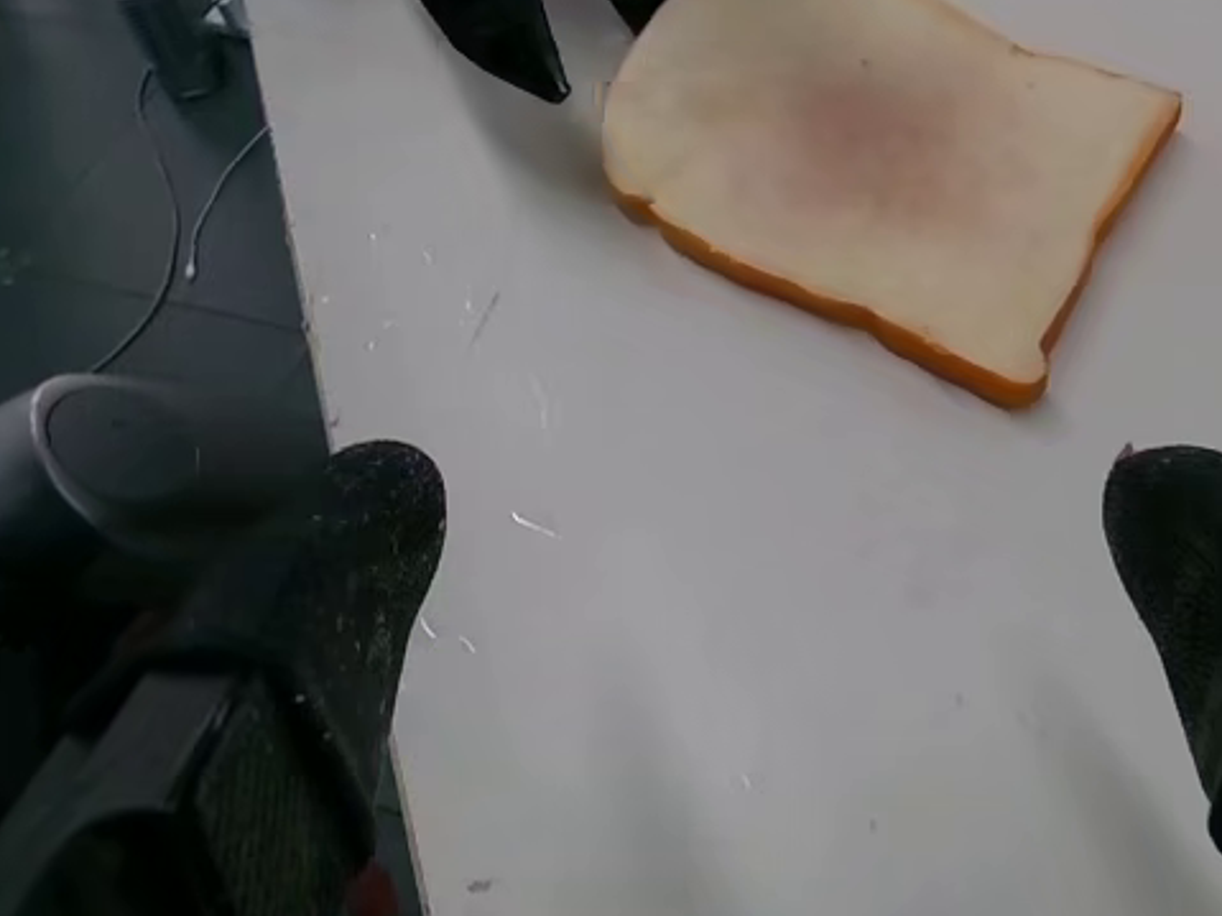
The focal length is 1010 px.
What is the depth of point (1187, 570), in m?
0.088
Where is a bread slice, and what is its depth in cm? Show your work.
Location: (914, 177)
Edge pixels: (638, 40), (1094, 252)
Apparent size = sqrt((1094 - 638)^2 + (252 - 40)^2) = 503 px
Physical size ≈ 13.7 cm
Depth = focal length * physical size / apparent size = 1010 * 13.7 / 503 = 27.5 cm
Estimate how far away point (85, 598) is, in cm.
35.7
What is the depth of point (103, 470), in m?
0.352
